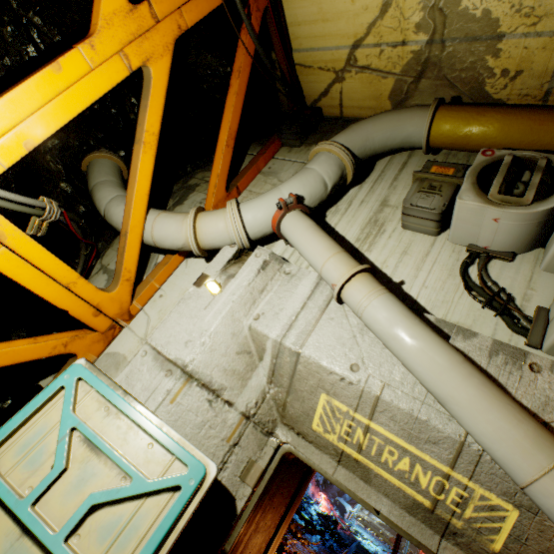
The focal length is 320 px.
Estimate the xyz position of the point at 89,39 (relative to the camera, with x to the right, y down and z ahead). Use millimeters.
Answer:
(-1703, -2155, 2803)

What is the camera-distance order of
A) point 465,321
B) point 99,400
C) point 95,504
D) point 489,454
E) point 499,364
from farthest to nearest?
1. point 465,321
2. point 99,400
3. point 499,364
4. point 95,504
5. point 489,454

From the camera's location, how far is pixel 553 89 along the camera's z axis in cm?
367

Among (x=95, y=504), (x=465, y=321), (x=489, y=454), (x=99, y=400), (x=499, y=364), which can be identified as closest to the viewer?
(x=489, y=454)

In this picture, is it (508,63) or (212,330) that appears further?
(508,63)

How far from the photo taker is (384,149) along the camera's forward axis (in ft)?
13.8

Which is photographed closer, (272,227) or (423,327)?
(423,327)

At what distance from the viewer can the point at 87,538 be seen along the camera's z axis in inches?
86.3

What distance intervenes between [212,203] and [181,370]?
2559 millimetres

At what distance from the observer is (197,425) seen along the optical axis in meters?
3.00

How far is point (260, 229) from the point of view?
3759 millimetres

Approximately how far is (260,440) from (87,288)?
2497 mm

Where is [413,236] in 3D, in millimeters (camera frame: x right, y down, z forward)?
(1573, -475, 3731)

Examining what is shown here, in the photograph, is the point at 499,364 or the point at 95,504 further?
the point at 499,364

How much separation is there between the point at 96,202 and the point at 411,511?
4879 mm

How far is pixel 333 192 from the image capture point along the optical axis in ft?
13.5

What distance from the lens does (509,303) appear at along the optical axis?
297 cm

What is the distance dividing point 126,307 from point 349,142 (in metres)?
3.54

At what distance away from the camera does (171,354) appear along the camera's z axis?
10.5ft

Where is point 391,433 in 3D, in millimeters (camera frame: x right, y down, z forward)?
(906, 1239, 2584)

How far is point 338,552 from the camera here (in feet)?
41.1

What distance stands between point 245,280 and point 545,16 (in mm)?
4045

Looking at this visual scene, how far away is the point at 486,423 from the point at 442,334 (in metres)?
0.82
